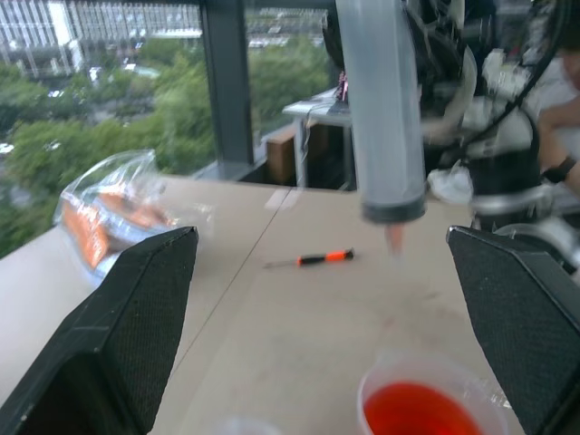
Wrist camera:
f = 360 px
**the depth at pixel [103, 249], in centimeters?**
~46.5 centimeters

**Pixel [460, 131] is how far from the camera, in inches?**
~10.1 inches

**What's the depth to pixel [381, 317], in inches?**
~16.8 inches

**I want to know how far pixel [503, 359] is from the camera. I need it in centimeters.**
~7.6 centimeters

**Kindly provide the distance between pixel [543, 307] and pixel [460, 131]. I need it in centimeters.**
~22.4 centimeters

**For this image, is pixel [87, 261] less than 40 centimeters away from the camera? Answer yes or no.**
No

